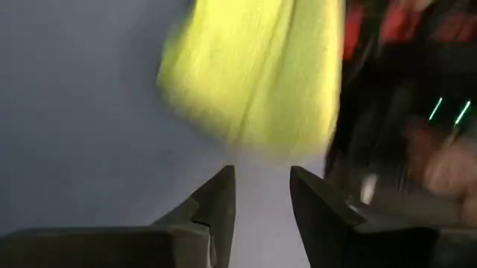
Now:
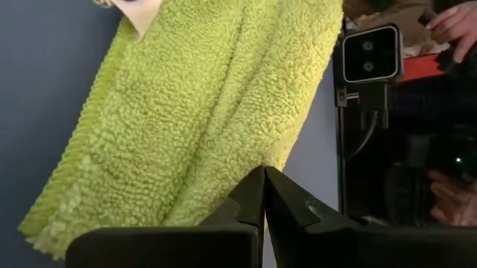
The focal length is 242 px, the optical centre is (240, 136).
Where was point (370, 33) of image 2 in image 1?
out of view
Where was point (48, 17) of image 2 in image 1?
out of view
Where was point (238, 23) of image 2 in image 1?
out of view
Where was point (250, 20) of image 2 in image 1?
out of view
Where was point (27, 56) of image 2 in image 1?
out of view
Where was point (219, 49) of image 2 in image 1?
out of view
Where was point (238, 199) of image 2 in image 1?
on the gripper
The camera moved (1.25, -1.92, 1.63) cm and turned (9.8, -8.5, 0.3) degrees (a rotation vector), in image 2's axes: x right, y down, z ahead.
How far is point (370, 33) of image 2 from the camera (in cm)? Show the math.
Match in image 1: out of view, so can't triangulate
Depth: about 22.6 cm
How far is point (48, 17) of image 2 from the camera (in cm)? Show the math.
Match in image 1: out of view, so can't triangulate
Depth: about 8.4 cm
